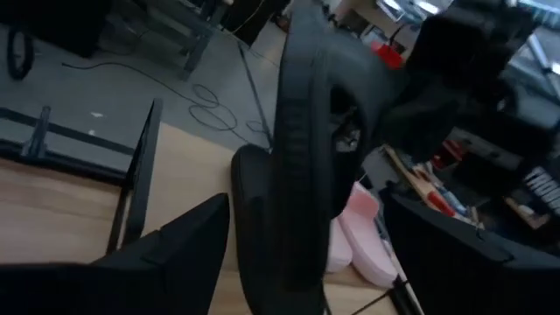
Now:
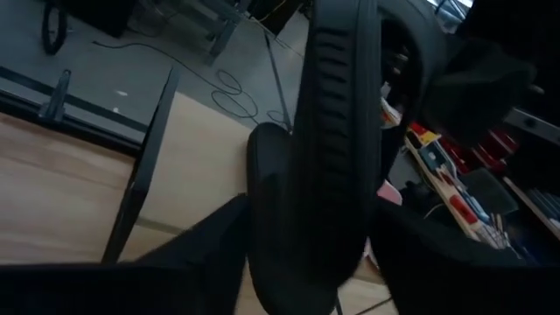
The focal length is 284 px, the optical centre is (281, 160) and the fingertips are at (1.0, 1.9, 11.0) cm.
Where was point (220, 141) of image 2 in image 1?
[205, 166]
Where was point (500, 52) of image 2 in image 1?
[440, 83]
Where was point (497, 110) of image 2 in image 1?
[441, 131]
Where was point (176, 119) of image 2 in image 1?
[162, 150]
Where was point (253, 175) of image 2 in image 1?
[238, 197]
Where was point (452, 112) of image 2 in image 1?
[404, 136]
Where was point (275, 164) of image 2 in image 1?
[258, 186]
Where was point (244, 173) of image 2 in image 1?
[230, 194]
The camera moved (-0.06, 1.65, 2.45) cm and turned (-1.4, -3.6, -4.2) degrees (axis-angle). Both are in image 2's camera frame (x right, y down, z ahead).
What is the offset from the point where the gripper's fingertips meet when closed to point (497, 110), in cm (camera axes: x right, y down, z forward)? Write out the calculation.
Same point in image 1: (441, 131)
Lens distortion: small
With the camera's turn undone = (441, 131) rotated by (1.4, 3.6, 4.2) degrees = (468, 136)
Parallax in x = 468 − 497 = -29 px
Pixels from centre = 468 − 281 = 187 px
Depth = (focal length × move right − pixels from centre × move ahead) / parallax = (284 × (-0.06) − 187 × 2.45) / (-29) = (-17.04 − 458.15) / (-29) = -475.19 / (-29) = 16.4 cm
Right of the camera = (x − centre x) × depth / focal length = (497 − 281) × 16.4 / 284 = 12.5 cm
Down from the camera = (y − centre y) × depth / focal length = (110 − 160) × 16.4 / 284 = -2.9 cm
Offset = (right, down, depth) − fingertips = (12.5, -2.9, 16.4) − (1.0, 1.9, 11.0) = (11.5, -4.8, 5.4) cm
Between the fingers? no
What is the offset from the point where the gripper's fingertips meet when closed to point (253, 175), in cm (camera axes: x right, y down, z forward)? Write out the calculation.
Same point in image 1: (238, 197)
Lens distortion: small
With the camera's turn undone = (238, 197) rotated by (1.4, 3.6, 4.2) degrees = (254, 187)
Parallax in y = 187 − 175 = 12 px
Pixels from centre = 187 − 160 = 27 px
Depth = (focal length × move down − pixels from centre × move ahead) / parallax = (284 × 1.65 − 27 × 2.45) / 12 = (468.6 − 66.15) / 12 = 402.45 / 12 = 33.5 cm
Right of the camera = (x − centre x) × depth / focal length = (253 − 281) × 33.5 / 284 = -3.3 cm
Down from the camera = (y − centre y) × depth / focal length = (175 − 160) × 33.5 / 284 = 1.8 cm
Offset = (right, down, depth) − fingertips = (-3.3, 1.8, 33.5) − (1.0, 1.9, 11.0) = (-4.3, -0.1, 22.5) cm
Between the fingers? no
